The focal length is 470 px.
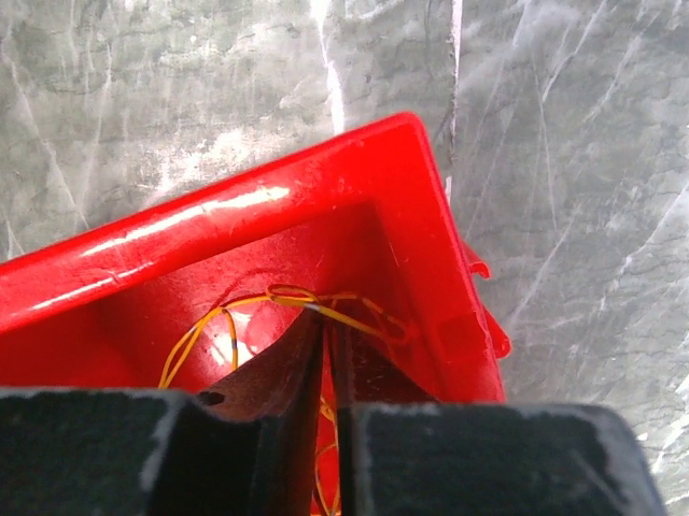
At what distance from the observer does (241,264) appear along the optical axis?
0.486 feet

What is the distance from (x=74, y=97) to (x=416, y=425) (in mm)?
146

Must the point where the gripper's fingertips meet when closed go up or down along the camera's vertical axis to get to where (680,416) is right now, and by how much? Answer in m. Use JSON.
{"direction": "down", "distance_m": 0.040}

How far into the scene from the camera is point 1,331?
0.236 feet

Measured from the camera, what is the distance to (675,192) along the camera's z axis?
14.5 centimetres

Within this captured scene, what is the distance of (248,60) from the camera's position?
13.4 centimetres

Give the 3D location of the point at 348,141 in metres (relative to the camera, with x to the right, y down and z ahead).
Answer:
(0.001, -0.017, 0.066)

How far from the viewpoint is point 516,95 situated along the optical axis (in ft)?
0.449

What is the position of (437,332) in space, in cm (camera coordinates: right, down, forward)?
(1.5, 1.2, 7.4)

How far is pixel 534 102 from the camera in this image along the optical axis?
138 mm

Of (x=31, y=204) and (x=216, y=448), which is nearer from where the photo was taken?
(x=216, y=448)

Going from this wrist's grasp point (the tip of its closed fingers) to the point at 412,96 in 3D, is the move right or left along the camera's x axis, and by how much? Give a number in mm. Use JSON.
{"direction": "right", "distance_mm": 25}

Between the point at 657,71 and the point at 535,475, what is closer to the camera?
the point at 535,475

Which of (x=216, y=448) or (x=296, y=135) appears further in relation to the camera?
(x=296, y=135)

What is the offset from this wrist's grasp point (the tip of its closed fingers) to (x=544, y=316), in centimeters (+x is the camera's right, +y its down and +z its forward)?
(7.2, 0.2, 0.7)

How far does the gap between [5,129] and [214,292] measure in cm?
7.8

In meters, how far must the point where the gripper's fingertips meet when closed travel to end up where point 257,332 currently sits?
0.026

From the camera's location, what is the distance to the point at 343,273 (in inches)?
5.93

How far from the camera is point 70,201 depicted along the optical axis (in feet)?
0.476

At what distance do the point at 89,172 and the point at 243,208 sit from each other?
10.0cm

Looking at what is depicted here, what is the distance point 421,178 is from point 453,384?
0.035m

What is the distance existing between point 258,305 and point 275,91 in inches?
2.63

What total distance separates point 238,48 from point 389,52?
0.043m

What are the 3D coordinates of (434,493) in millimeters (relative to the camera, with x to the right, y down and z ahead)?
(6, 15, 30)

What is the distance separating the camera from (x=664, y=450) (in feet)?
0.563
